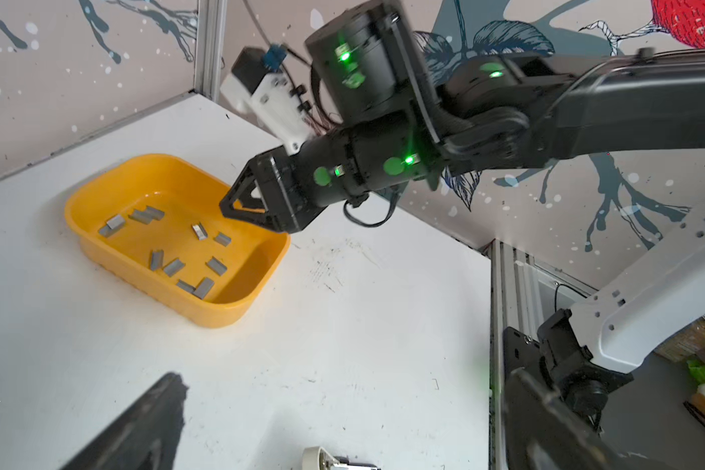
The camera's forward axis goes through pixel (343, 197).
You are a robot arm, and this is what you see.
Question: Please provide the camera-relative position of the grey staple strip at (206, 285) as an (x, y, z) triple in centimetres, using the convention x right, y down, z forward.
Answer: (-17.4, 11.0, 43.2)

